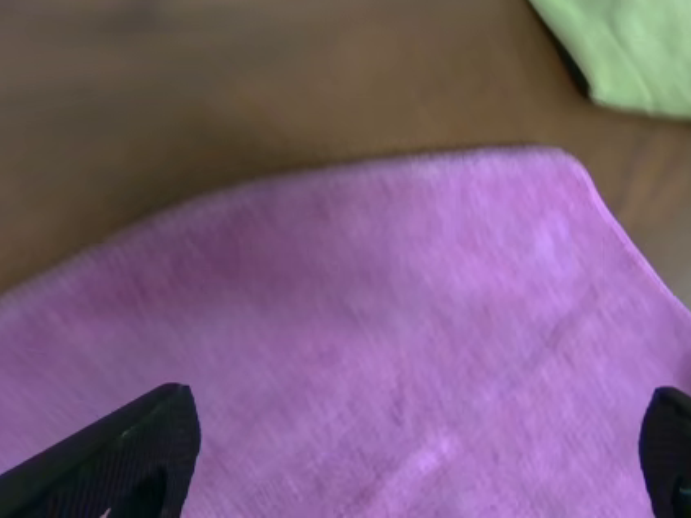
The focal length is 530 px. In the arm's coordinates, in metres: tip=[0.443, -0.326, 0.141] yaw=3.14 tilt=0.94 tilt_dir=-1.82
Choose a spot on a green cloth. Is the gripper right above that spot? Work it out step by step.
Green cloth: pixel (660, 46)
Going straight down, the gripper lands at: (301, 445)
Offset right in the picture ≈ 0.207 m
Offset up in the picture ≈ 0.247 m
Picture right, in the arm's axes = (cos(yaw), sin(yaw)) = (cos(3.14), sin(3.14)) = (-1.000, 0.002)
Picture up, in the arm's axes = (-sin(yaw), cos(yaw)) = (-0.002, -1.000)
Move = offset right × picture right + offset up × picture up = 0.207 × (-1.000, 0.002) + 0.247 × (-0.002, -1.000) = (-0.207, -0.247) m
New position = tip + move = (0.443, -0.326) + (-0.207, -0.247) = (0.236, -0.573) m
Length of the move = √((-0.207)² + (-0.247)²) = 0.322 m
Lined up (within 0.02 m)? 0.322 ≥ 0.02, so no
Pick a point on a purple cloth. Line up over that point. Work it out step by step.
Purple cloth: pixel (417, 322)
Going straight down, the gripper lands at: (301, 445)
Offset right in the picture ≈ 0.050 m
Offset up in the picture ≈ 0.056 m
Picture right, in the arm's axes = (cos(yaw), sin(yaw)) = (cos(3.14), sin(3.14)) = (-1.000, 0.002)
Picture up, in the arm's axes = (-sin(yaw), cos(yaw)) = (-0.002, -1.000)
Move = offset right × picture right + offset up × picture up = 0.050 × (-1.000, 0.002) + 0.056 × (-0.002, -1.000) = (-0.050, -0.056) m
New position = tip + move = (0.443, -0.326) + (-0.050, -0.056) = (0.393, -0.382) m
Length of the move = √((-0.050)² + (-0.056)²) = 0.075 m
Lined up before moving (within 0.02 m)? 0.075 ≥ 0.02, so no
